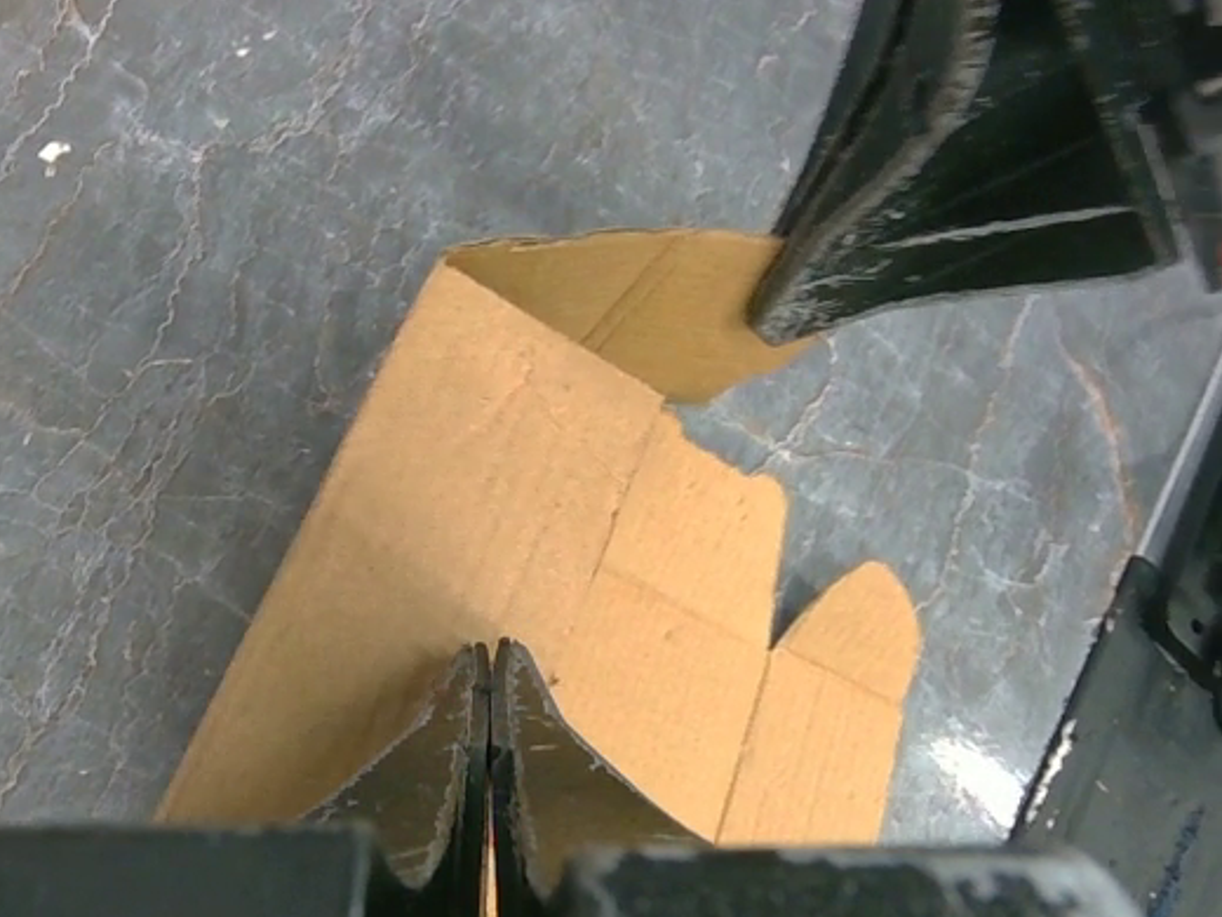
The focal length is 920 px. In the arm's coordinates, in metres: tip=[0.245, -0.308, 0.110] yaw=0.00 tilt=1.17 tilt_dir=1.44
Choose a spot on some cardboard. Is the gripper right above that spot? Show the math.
Cardboard: pixel (518, 490)
Going straight down, the gripper lands at: (380, 725)
Gap right in the image ≈ 0.008 m
Gap up in the image ≈ 0.034 m
Image right, in the arm's axes = (cos(yaw), sin(yaw)) = (cos(0.00), sin(0.00)) = (1.000, 0.000)
Image up, in the arm's axes = (-sin(yaw), cos(yaw)) = (0.000, 1.000)
Move = gap right × image right + gap up × image up = 0.008 × (1.000, 0.000) + 0.034 × (0.000, 1.000) = (0.008, 0.034) m
New position = tip + move = (0.245, -0.308) + (0.008, 0.034) = (0.253, -0.274) m
Distance to move = √(0.008² + 0.034²) = 0.035 m
Lined up (within 0.02 m)? 0.035 ≥ 0.02, so no
